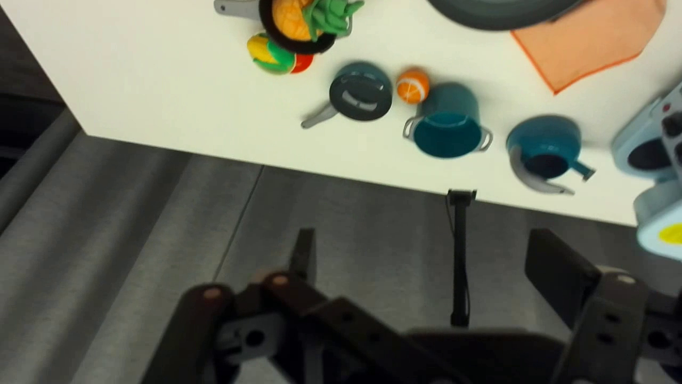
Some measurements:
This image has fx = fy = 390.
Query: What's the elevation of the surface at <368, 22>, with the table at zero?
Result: 0.0cm
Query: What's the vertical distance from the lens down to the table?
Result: 57.5cm
